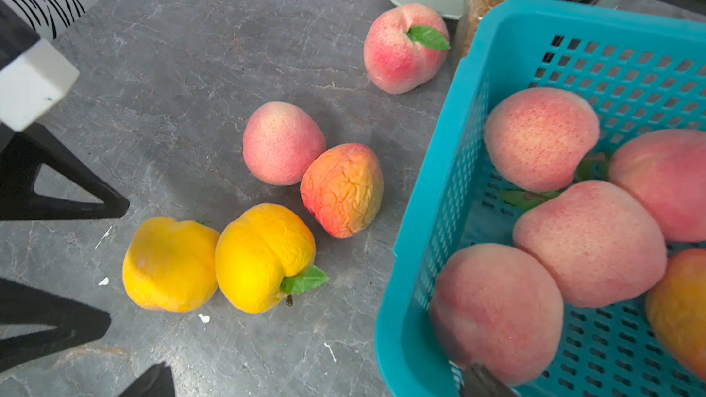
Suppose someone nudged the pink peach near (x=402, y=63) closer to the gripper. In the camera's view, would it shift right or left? left
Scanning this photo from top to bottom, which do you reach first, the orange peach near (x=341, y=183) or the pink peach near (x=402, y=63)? the pink peach
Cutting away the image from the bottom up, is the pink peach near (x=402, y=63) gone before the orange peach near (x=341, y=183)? no
